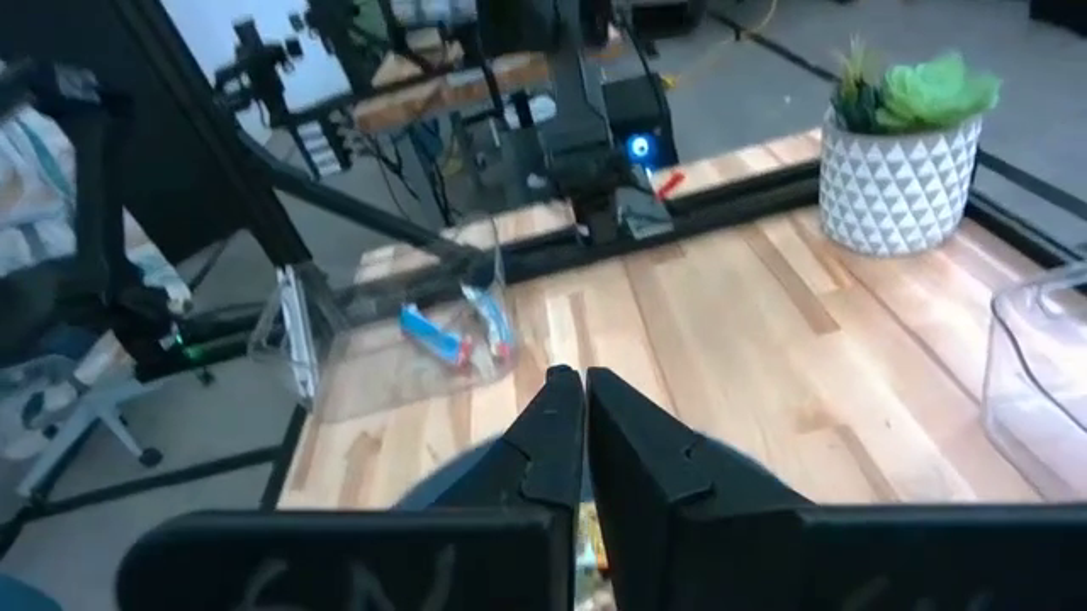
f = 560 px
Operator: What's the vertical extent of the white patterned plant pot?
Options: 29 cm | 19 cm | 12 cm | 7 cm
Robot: 12 cm
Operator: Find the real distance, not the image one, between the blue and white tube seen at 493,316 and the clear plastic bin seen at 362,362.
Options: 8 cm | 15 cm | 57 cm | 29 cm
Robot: 15 cm
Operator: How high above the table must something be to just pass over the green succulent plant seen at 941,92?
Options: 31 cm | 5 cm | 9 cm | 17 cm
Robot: 17 cm
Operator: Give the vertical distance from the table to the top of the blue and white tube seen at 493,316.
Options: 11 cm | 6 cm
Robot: 6 cm
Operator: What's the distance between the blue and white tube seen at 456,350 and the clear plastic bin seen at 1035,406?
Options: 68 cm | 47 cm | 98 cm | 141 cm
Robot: 47 cm
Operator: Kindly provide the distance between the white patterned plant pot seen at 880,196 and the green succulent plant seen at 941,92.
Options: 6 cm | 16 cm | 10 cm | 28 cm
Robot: 10 cm
